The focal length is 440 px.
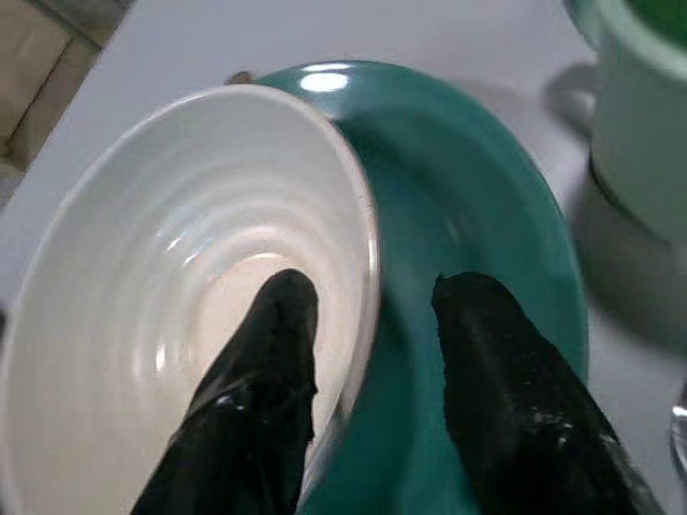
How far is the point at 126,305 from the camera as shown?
0.171m

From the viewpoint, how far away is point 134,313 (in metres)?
0.171

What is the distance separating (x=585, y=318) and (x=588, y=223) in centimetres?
3.7

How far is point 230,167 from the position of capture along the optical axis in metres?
0.159

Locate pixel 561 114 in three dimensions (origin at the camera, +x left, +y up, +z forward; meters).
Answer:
(-0.078, 0.050, 0.156)

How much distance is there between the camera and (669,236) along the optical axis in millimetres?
128

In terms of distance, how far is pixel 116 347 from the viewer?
16.7 cm

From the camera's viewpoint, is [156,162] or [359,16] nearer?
[156,162]

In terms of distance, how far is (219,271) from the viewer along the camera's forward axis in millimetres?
174

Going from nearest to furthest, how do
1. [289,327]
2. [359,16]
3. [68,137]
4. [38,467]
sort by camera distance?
[289,327], [38,467], [359,16], [68,137]

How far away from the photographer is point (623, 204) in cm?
13.8

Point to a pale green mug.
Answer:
[644,107]

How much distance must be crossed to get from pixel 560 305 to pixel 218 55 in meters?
0.236

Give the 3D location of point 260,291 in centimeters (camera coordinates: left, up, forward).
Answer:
(1.8, -0.8, 9.2)

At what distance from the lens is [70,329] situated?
0.533ft

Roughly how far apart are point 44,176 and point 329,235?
0.869ft

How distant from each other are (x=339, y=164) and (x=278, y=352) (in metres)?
0.064

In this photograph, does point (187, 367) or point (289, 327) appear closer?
point (289, 327)
